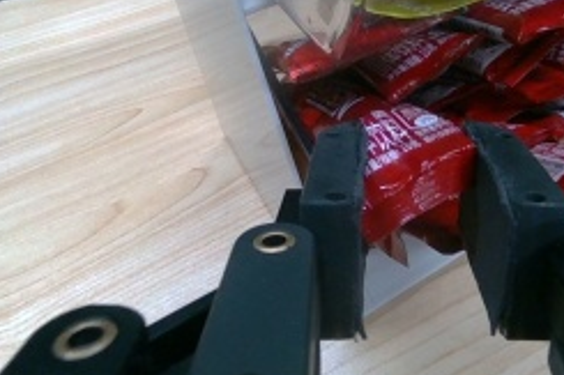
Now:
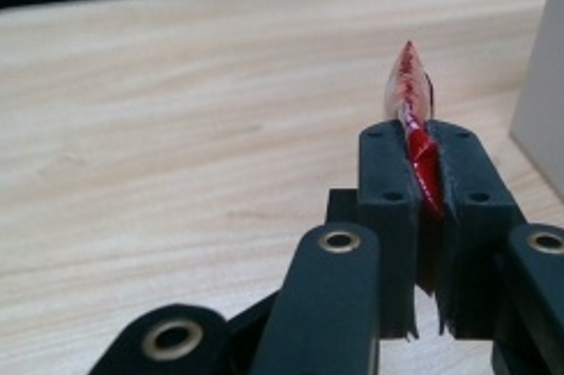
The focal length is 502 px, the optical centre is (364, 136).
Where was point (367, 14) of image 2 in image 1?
[102, 24]
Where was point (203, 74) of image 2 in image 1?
out of view
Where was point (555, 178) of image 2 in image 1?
[255, 181]
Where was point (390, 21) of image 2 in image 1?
[126, 27]
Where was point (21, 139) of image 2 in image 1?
out of view
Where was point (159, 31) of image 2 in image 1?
out of view
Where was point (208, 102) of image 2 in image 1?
out of view
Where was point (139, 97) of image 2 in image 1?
out of view
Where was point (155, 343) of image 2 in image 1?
on the gripper
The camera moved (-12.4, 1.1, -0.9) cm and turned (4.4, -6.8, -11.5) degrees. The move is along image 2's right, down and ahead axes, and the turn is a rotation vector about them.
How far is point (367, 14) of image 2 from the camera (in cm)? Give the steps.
Same point in image 1: (102, 24)
Lens distortion: small
Without the rotation = (102, 24) rotated by (-4.4, 6.8, 11.5) degrees = (199, 27)
Shift in x = 199 − 367 = -168 px
Pixels from centre = 199 − 364 = -165 px
Depth = (focal length × move right − pixels from centre × move ahead) / shift = (502 × (-12.4) − (-165) × (-0.9)) / (-168) = (-6224.8 − 148.5) / (-168) = -6373.3 / (-168) = 37.9 cm
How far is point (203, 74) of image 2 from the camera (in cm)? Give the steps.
Same point in image 1: out of view, so can't triangulate
Depth by eye ≈ 31.7 cm
